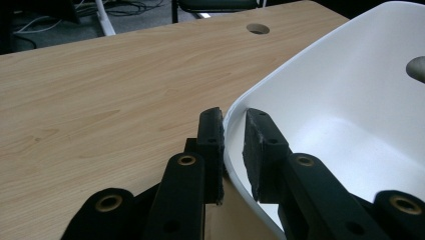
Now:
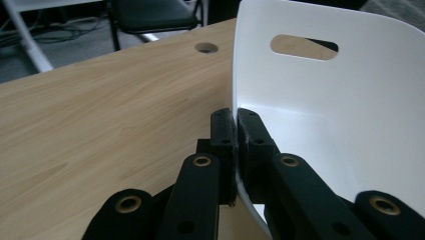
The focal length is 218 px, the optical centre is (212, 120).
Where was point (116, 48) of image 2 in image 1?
[174, 22]
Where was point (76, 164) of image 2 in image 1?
[127, 112]
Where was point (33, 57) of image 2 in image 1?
[104, 27]
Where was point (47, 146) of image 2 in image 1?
[107, 94]
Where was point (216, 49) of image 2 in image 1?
[267, 31]
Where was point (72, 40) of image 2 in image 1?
[137, 15]
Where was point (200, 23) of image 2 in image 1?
[259, 6]
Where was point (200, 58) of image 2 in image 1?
[250, 38]
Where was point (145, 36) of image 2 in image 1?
[203, 17]
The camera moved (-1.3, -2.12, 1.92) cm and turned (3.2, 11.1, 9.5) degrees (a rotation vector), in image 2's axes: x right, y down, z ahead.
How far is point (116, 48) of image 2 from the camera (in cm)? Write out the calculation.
Same point in image 1: (174, 22)
Lens distortion: small
Corrected for the turn = (174, 22) rotated by (-3.2, -11.1, -9.5) degrees = (114, 42)
Parallax in y = 42 − 48 = -6 px, too small to triangulate
Estimated depth ≈ 100.2 cm
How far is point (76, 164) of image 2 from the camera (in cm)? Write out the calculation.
Same point in image 1: (127, 112)
Lens distortion: small
Corrected for the turn = (127, 112) rotated by (-3.2, -11.1, -9.5) degrees = (75, 143)
Parallax in y = 143 − 164 = -21 px
Pixels from centre = 143 − 120 = 23 px
Depth = (focal length × move down − pixels from centre × move ahead) ÷ parallax = (218 × (-2.12) − 23 × 1.92) ÷ (-21) = (-462.16 − 44.16) ÷ (-21) = -506.32 ÷ (-21) = 24.1 cm
